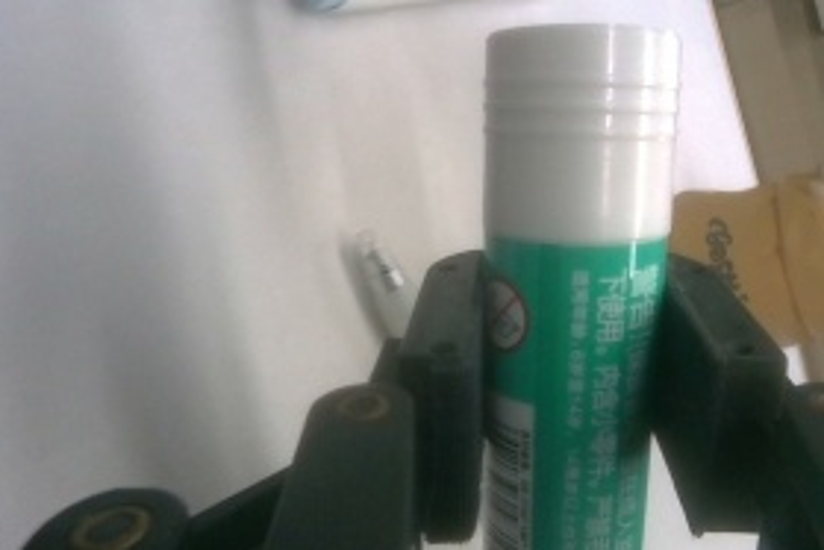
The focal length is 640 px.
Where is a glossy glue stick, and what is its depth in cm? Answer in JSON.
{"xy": [581, 77], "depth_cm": 7.3}
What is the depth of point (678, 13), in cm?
42.9
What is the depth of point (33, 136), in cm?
11.1
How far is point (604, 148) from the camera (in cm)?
7.5
